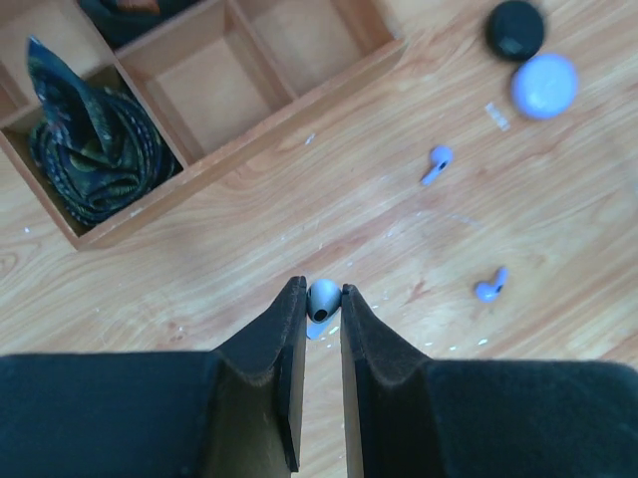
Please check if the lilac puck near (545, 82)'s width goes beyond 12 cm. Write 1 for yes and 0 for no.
0
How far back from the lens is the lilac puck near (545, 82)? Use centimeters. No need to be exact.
30
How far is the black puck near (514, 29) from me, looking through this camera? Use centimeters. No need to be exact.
30
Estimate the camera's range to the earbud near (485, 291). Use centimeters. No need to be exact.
31
